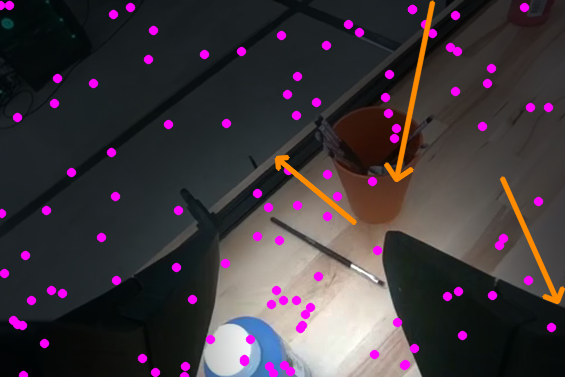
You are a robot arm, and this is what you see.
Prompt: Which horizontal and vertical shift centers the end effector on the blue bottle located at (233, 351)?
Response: 33 millimetres left, 101 millimetres down

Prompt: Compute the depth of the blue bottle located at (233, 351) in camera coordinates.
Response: 200 millimetres

